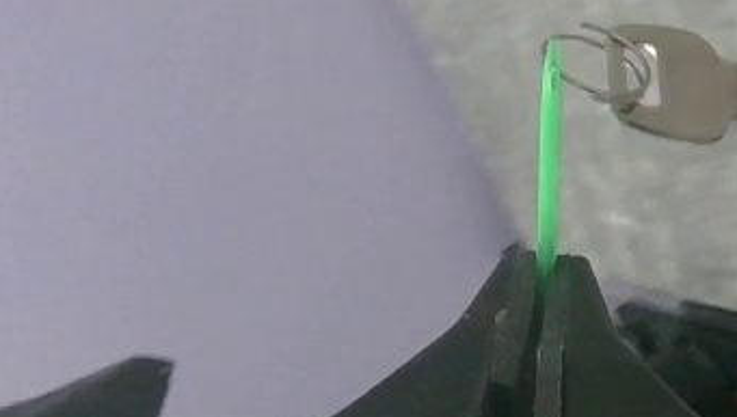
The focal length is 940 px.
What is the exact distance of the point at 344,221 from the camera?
768mm

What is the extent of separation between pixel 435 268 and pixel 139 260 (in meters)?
0.223

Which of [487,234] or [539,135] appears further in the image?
[487,234]

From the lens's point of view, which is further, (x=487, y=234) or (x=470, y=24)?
(x=487, y=234)

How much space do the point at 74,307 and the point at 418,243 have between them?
0.828 feet

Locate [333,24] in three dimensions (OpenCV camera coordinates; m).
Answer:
(-0.025, -0.146, 0.759)

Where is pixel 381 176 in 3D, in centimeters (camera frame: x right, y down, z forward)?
(1.3, -2.7, 77.2)

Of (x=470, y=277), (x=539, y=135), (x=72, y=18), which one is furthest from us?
(x=470, y=277)

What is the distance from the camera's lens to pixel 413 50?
77.1 centimetres

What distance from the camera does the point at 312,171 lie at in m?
0.761

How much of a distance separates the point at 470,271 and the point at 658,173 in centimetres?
32.8

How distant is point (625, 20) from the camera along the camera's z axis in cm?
43.2

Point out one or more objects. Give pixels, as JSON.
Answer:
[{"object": "small metal keyring", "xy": [593, 65]}, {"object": "thin green tag", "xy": [547, 152]}]

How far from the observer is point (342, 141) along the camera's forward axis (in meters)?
0.764

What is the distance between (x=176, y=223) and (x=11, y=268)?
4.31 inches

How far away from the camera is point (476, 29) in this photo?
0.610 meters

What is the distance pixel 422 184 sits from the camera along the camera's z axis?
77.9 centimetres

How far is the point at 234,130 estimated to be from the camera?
0.749 metres
